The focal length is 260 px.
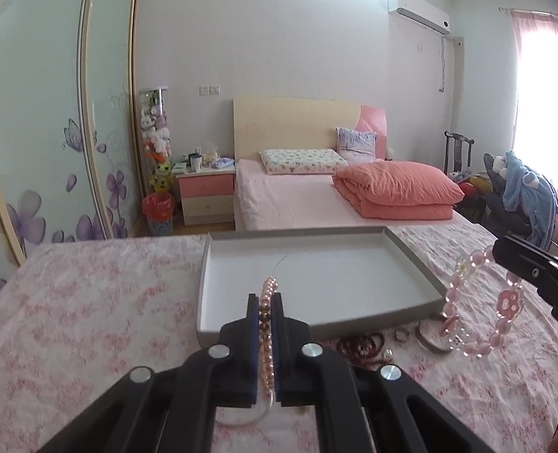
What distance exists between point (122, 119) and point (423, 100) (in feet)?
9.857

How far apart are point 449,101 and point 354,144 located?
1.675 m

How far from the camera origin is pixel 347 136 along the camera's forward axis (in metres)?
2.126

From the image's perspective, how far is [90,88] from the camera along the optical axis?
3.417ft

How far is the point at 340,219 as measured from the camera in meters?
1.253

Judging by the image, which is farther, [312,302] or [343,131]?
[343,131]

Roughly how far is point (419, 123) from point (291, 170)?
5.915 ft

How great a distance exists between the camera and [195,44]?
1.677 metres

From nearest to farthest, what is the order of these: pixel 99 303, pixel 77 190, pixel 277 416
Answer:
1. pixel 277 416
2. pixel 99 303
3. pixel 77 190

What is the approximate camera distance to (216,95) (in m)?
1.940

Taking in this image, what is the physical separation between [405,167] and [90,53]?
2017mm

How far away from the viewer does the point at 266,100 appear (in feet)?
6.557

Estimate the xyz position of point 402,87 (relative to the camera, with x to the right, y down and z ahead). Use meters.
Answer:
(1.329, -1.498, 2.192)

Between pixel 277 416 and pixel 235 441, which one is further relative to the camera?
pixel 277 416

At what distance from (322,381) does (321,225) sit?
3.731ft

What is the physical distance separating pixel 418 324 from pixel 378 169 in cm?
121.5

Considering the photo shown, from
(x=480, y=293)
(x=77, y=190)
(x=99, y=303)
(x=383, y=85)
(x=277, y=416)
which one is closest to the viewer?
(x=277, y=416)

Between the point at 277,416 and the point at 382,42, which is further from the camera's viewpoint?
the point at 382,42

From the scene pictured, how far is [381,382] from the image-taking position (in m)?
0.061

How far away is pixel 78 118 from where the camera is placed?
0.998 m

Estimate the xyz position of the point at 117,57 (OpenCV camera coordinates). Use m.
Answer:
(-1.191, -1.319, 1.318)

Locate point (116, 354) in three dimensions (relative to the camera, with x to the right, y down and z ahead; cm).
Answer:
(-18.2, 14.3, 21.6)

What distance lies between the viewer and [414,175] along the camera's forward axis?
1263 mm
